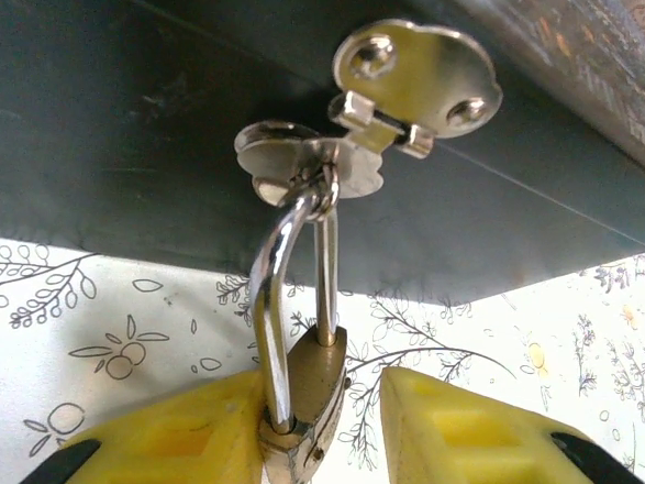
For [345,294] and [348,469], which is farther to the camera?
[345,294]

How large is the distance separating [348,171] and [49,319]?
68mm

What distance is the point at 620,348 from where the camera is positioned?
10.11 inches

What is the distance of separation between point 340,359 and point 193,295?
1.55 inches

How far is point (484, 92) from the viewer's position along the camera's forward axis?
49 millimetres

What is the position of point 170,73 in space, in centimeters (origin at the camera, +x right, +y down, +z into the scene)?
(-1.7, -1.8, 4.6)

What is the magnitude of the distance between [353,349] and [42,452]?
0.265ft

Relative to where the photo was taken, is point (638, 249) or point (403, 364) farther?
point (403, 364)

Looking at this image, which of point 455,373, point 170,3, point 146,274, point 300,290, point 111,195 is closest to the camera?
point 170,3

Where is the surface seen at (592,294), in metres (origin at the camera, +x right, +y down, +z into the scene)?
(0.164, 0.032, 0.260)

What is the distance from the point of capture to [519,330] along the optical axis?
7.60 inches

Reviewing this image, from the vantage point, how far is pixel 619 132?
6.6 cm

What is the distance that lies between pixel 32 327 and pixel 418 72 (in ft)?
0.275

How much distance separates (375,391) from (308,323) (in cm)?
3.0

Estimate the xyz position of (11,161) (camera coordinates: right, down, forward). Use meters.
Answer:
(-0.046, -0.012, 0.061)

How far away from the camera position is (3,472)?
7.3cm

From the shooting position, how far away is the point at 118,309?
93 millimetres

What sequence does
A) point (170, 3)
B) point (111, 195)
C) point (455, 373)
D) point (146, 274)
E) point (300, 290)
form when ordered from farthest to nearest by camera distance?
point (455, 373), point (300, 290), point (146, 274), point (111, 195), point (170, 3)

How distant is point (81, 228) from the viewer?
0.270 feet

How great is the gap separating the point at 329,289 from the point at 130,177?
41mm

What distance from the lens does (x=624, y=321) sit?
0.276 metres

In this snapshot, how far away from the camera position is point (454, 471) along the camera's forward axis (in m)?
0.057

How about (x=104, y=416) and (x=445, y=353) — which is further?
(x=445, y=353)
